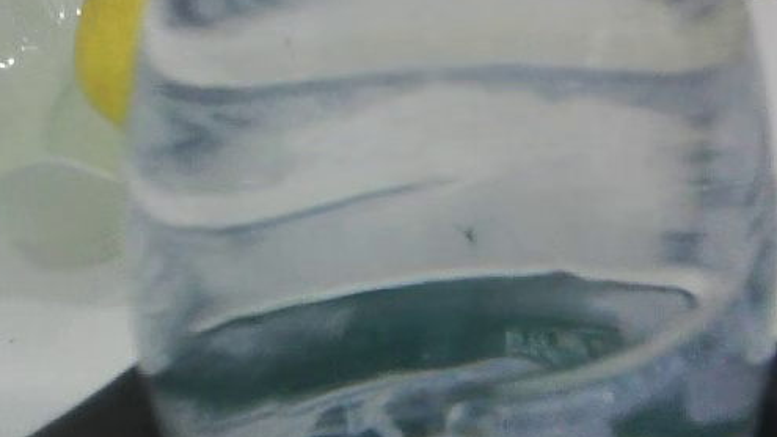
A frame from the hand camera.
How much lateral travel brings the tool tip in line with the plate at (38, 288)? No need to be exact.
11 centimetres to the left
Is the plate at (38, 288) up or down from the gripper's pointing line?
down
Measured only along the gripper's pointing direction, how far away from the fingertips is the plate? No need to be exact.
8 centimetres
